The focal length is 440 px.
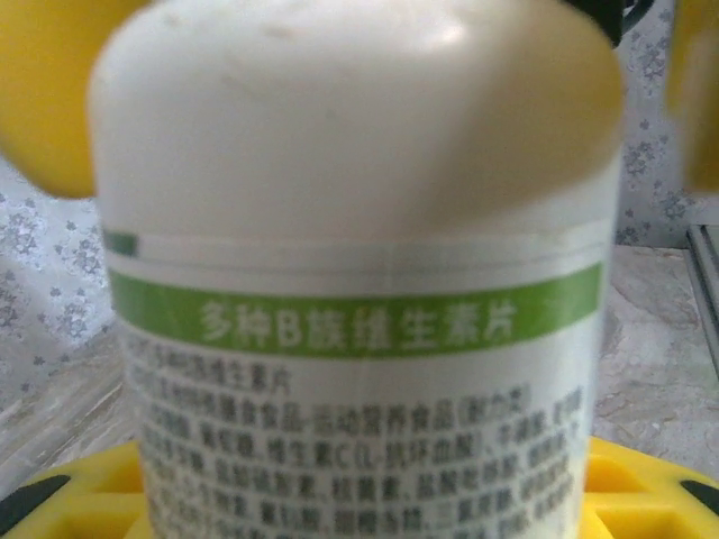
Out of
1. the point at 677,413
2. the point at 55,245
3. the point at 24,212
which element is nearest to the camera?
the point at 677,413

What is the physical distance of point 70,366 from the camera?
0.550 metres

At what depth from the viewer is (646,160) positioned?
607 mm

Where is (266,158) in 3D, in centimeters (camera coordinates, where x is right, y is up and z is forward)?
(-0.9, 1.1, 4.2)

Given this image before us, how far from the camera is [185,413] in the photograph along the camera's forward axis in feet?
0.157

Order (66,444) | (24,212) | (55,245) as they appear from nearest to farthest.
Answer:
(66,444), (24,212), (55,245)

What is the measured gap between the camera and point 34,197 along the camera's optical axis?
52.6 centimetres

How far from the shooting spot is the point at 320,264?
4.3cm

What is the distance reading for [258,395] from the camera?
45 millimetres

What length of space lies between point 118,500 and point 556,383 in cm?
5.8

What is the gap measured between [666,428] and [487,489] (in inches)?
16.30

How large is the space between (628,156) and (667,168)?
0.054m

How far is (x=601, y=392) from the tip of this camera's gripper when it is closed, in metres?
0.389

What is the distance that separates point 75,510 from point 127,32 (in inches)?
2.34

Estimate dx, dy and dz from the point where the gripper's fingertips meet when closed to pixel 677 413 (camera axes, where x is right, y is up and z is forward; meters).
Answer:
(0.268, -0.089, 0.282)

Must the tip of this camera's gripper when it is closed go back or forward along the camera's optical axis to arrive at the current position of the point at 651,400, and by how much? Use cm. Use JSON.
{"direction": "forward", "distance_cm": 29.8}

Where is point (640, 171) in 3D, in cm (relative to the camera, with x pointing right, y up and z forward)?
(39.0, 14.0, 61.7)

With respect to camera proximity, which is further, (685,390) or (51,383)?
(51,383)

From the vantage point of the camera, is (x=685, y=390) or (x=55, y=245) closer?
(x=685, y=390)

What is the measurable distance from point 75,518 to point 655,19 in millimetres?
681

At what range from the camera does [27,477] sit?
414 mm

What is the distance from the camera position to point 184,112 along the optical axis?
0.140 feet

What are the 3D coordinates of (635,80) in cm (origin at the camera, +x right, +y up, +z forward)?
(34.9, 24.5, 56.2)

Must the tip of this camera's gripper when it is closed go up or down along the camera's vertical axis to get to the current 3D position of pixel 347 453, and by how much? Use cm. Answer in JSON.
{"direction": "up", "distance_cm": 1.7}

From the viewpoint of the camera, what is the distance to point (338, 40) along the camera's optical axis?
41 mm

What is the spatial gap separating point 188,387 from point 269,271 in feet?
0.054

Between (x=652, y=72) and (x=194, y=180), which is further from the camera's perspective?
(x=652, y=72)
